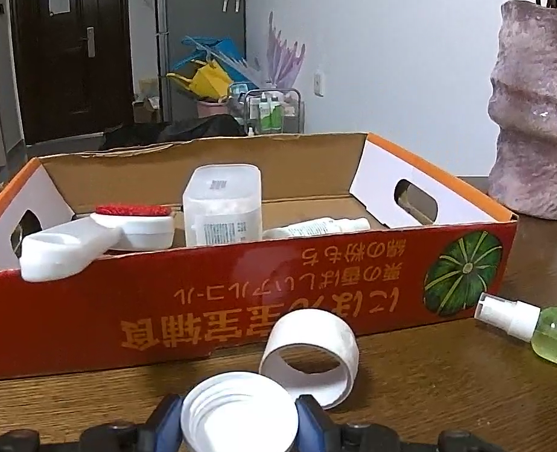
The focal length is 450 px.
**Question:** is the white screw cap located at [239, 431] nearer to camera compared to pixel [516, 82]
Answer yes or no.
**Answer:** yes

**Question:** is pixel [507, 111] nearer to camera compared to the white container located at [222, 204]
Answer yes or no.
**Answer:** no

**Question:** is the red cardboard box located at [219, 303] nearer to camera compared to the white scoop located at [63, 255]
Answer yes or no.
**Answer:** no

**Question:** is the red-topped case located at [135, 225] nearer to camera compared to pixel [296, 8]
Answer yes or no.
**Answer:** yes

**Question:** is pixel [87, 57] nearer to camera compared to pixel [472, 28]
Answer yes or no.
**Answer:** no

